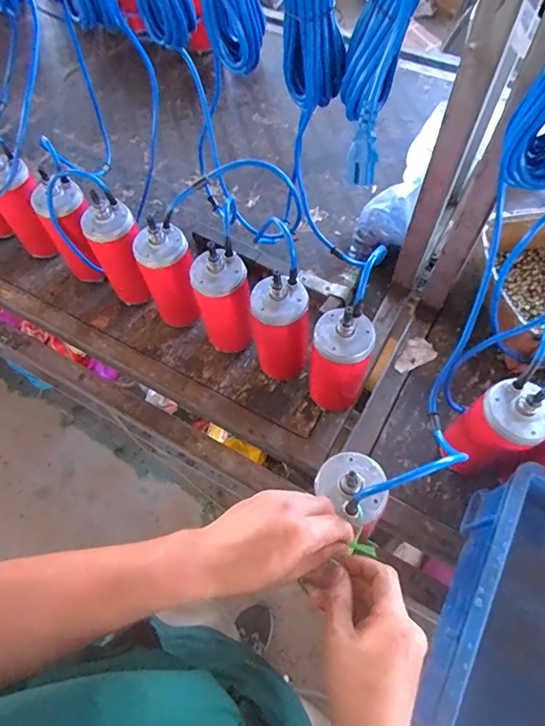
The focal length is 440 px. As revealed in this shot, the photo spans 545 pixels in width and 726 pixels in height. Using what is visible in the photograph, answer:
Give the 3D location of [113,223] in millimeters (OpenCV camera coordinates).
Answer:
(-235, -207, 652)

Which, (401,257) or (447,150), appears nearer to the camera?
(447,150)

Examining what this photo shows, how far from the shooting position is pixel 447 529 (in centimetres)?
58.8

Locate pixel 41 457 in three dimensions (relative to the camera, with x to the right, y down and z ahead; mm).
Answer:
(-779, 320, 1483)

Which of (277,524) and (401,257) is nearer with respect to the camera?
(277,524)

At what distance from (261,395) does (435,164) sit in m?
0.39

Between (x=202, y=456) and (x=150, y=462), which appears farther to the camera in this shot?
(x=150, y=462)

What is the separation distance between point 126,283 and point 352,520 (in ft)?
1.78

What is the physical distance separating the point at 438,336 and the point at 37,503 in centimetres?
134.8

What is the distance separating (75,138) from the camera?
95.1 centimetres

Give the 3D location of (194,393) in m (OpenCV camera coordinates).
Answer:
(-0.123, 0.048, 0.695)

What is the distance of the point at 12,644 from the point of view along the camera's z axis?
32.4 centimetres

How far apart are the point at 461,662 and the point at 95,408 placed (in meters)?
1.21

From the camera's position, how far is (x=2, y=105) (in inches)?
33.99

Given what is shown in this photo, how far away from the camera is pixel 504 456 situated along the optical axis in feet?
1.90

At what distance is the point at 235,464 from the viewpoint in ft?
2.13

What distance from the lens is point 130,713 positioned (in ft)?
0.94

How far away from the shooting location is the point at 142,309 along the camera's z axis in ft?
2.55

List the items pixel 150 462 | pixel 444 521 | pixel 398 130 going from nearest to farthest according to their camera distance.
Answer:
pixel 444 521, pixel 398 130, pixel 150 462

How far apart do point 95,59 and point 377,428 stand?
108.3 cm

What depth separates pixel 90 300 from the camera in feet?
2.62

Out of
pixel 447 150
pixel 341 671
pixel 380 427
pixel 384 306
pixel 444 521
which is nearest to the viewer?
pixel 341 671

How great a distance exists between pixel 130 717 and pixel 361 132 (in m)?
0.46
